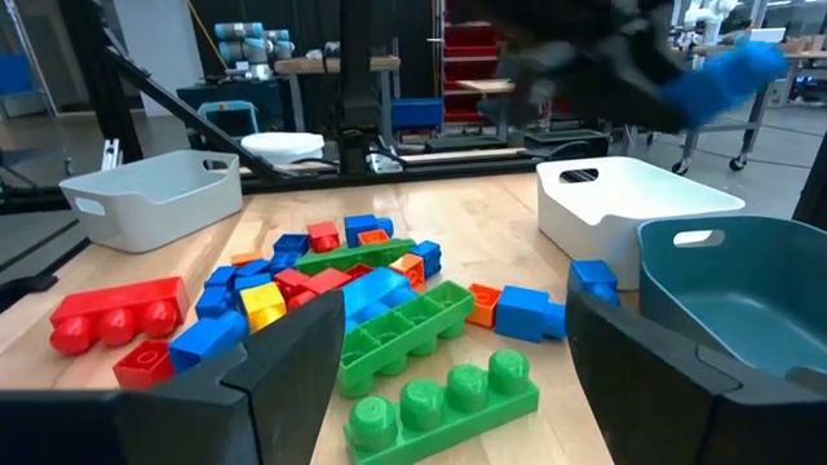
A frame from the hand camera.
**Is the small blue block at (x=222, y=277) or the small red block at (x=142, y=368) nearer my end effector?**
The small red block.

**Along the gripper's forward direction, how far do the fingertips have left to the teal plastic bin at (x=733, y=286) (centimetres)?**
25.2 cm.

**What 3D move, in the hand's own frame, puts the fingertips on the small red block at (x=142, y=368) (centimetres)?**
21.4 cm to the left, 14.4 cm down and 15.6 cm forward.

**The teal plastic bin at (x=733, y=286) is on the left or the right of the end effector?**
Right.

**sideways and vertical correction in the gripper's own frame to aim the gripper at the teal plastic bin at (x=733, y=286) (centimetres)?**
28.7 cm to the right and 12.5 cm down.

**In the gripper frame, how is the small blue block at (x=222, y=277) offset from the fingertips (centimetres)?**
19.7 cm to the left, 12.1 cm down and 26.4 cm forward.

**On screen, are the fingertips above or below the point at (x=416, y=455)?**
Above.

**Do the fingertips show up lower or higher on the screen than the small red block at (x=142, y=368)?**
Higher.

